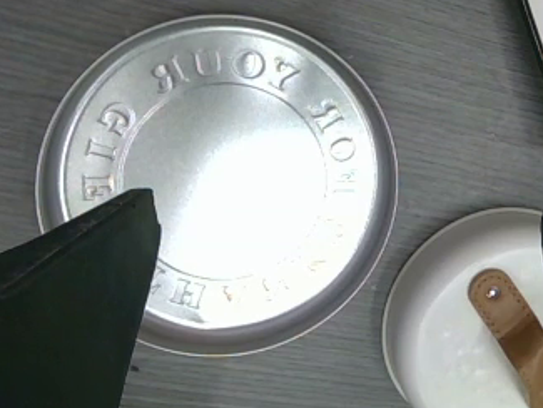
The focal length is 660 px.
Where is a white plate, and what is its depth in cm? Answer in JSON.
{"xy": [448, 367], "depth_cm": 27.6}
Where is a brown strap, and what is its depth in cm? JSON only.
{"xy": [503, 311], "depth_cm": 27.2}
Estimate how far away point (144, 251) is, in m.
0.139
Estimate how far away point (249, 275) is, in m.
0.275
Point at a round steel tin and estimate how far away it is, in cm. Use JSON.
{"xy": [254, 136], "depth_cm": 26.5}
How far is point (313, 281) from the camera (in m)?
0.282
